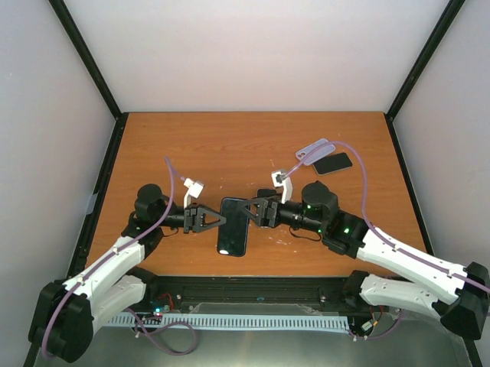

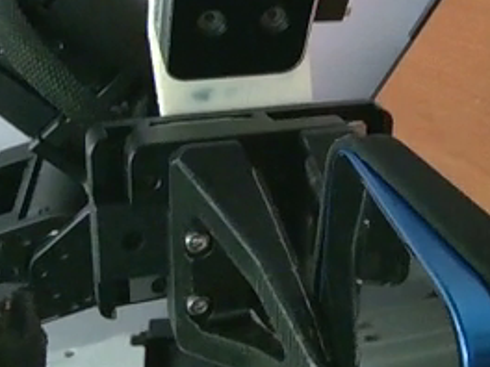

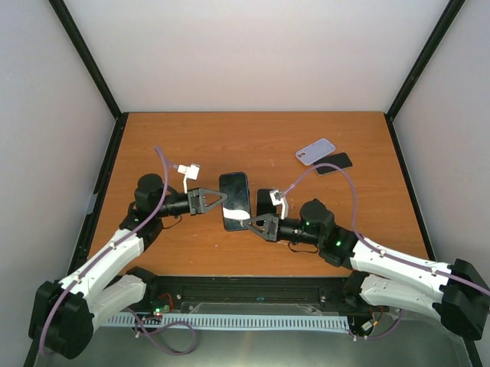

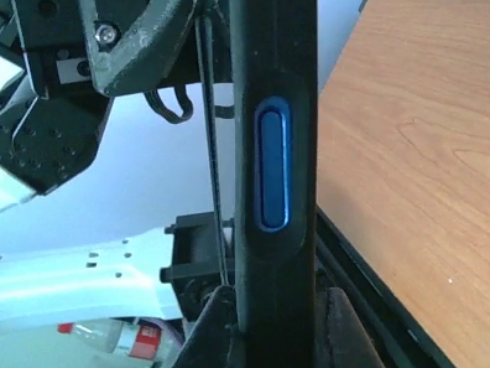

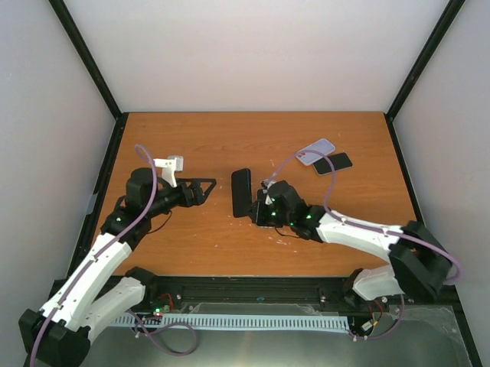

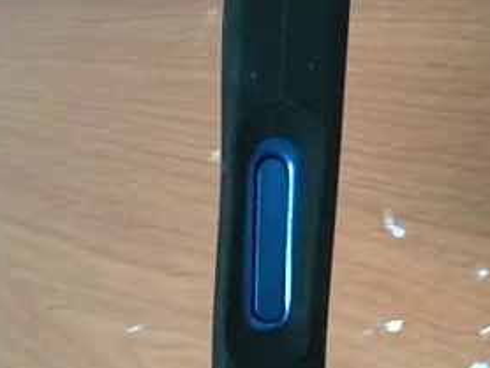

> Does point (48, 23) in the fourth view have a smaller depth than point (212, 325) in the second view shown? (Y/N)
Y
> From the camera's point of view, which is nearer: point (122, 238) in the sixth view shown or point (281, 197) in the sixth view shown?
point (281, 197) in the sixth view shown
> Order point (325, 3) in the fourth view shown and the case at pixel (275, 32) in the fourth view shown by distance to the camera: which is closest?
case at pixel (275, 32) in the fourth view shown
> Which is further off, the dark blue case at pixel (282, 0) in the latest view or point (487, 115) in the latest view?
point (487, 115) in the latest view
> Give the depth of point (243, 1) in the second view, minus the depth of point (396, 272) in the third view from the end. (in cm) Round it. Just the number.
-19
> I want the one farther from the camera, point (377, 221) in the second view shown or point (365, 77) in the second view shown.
point (365, 77) in the second view shown
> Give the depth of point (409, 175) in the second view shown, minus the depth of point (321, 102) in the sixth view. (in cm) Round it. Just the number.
7
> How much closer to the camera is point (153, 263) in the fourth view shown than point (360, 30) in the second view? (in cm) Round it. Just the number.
35
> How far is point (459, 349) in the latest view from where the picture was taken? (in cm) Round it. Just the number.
20
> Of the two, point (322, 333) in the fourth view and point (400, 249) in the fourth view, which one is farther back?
point (400, 249) in the fourth view
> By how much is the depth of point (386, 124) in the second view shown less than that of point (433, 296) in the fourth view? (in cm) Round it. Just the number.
10
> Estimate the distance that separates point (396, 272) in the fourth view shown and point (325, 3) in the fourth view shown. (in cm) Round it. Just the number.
42
